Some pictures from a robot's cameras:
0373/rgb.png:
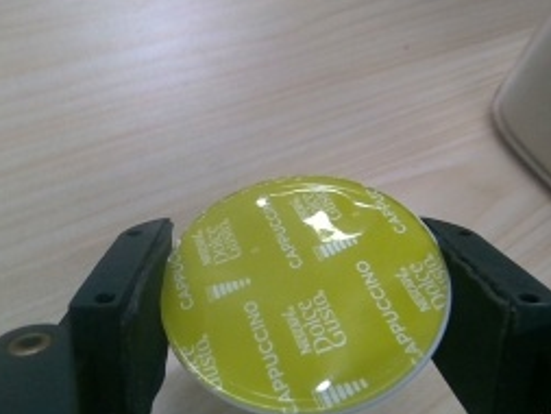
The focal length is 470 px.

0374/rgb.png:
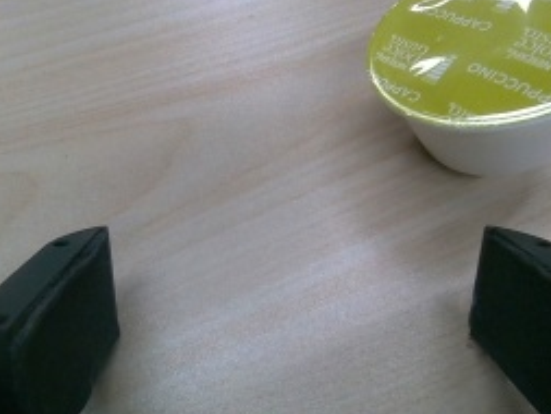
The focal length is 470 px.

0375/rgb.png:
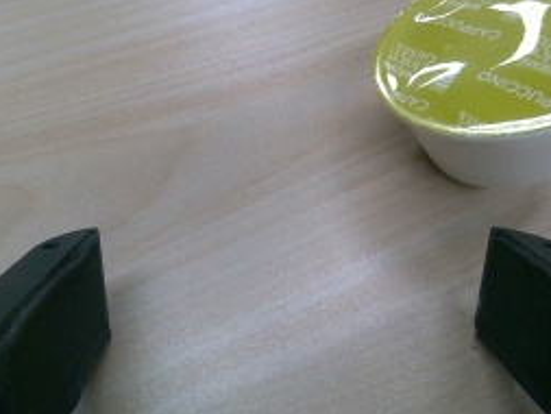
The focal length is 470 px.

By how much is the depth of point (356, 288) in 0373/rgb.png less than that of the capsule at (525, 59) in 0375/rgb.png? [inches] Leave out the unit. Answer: 0.9
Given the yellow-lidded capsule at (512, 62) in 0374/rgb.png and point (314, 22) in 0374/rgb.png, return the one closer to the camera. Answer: yellow-lidded capsule at (512, 62) in 0374/rgb.png
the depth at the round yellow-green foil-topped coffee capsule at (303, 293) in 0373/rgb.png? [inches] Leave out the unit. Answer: 3.0
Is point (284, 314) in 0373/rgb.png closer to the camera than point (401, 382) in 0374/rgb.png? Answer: yes
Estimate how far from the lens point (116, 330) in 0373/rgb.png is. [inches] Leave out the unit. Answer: 2.6
